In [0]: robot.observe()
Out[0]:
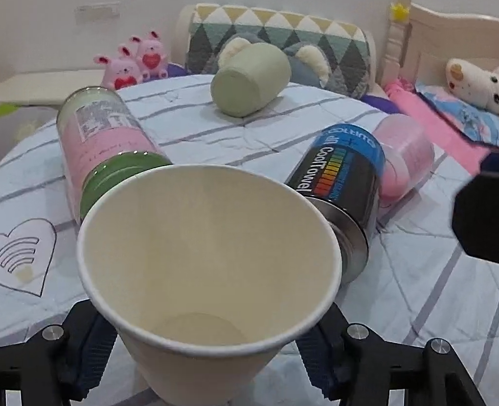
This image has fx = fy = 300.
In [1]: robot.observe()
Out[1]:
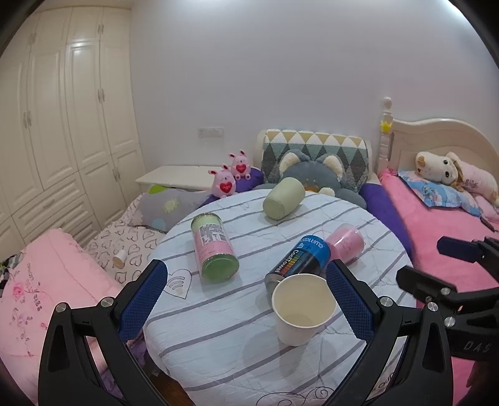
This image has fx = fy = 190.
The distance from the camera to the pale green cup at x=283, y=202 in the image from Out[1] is 16.9 inches.
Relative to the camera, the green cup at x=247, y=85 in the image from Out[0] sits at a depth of 12.1 inches.
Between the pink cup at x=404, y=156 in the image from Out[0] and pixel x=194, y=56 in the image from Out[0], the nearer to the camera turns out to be the pink cup at x=404, y=156 in the image from Out[0].
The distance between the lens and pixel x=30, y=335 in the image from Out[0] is 4.5 inches.
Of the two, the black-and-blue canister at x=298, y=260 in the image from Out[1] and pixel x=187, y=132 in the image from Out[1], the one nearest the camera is the black-and-blue canister at x=298, y=260 in the image from Out[1].
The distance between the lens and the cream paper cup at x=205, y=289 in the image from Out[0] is 5.1 inches.
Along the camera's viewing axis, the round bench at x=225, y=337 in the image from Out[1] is 8.4 inches out.
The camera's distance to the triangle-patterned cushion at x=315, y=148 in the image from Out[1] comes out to 40.5 inches.
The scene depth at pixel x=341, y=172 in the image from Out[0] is 6.2 inches.
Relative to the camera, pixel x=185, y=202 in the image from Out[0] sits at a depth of 4.2 inches.
